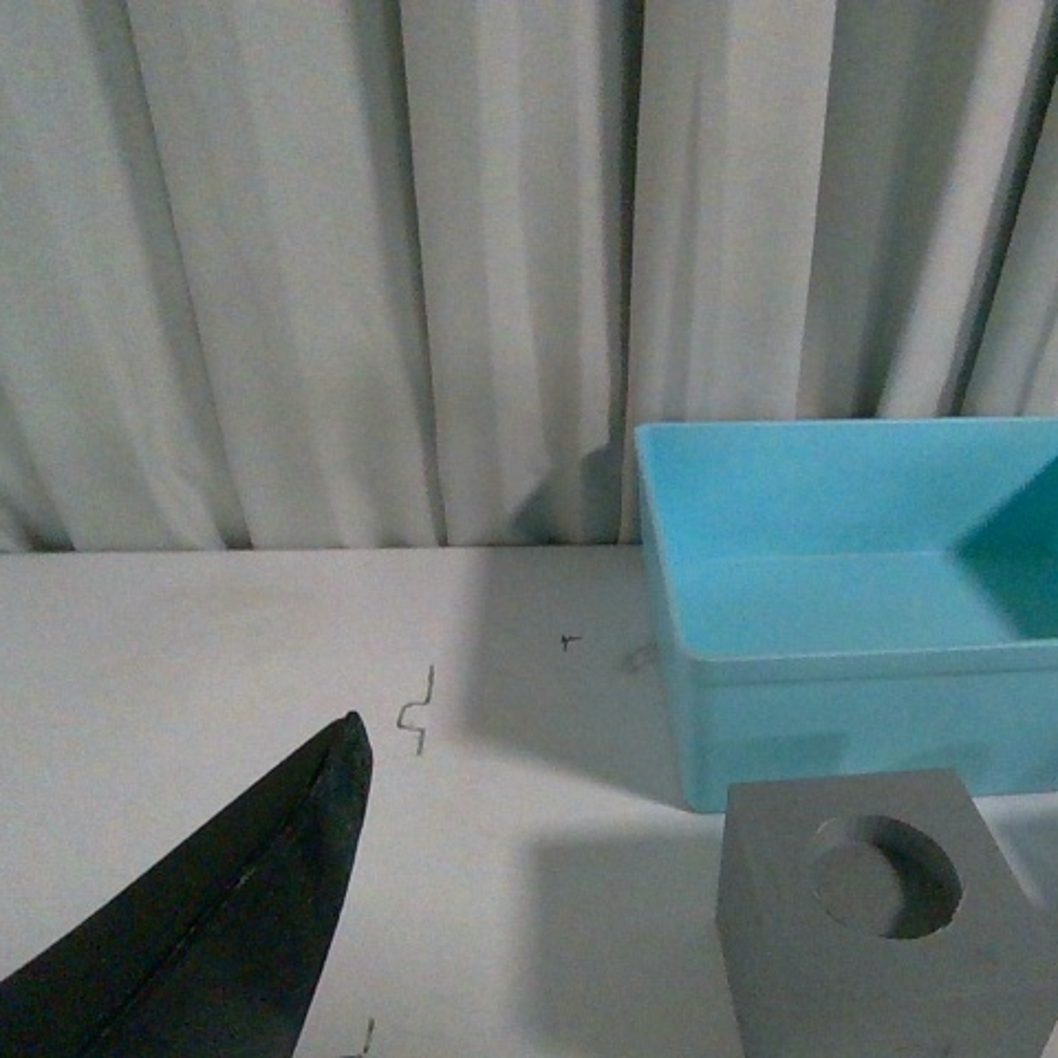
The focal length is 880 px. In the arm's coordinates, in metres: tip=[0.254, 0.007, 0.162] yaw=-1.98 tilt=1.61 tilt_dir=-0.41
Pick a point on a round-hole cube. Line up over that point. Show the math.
Round-hole cube: pixel (871, 926)
Where the gripper would land: below the picture
Error right in the picture ≈ 0.079 m
Error up in the picture ≈ 0.117 m
Picture right, in the arm's axes = (cos(yaw), sin(yaw)) = (cos(-1.98), sin(-1.98)) = (-0.398, -0.917)
Picture up, in the arm's axes = (-sin(yaw), cos(yaw)) = (0.917, -0.398)
Move = error right × picture right + error up × picture up = 0.079 × (-0.398, -0.917) + 0.117 × (0.917, -0.398) = (0.076, -0.119) m
New position = tip + move = (0.254, 0.007) + (0.076, -0.119) = (0.330, -0.112) m
Distance to move = √(0.076² + (-0.119)²) = 0.141 m
Lined up before the move (within 0.02 m)? 0.141 ≥ 0.02, so no
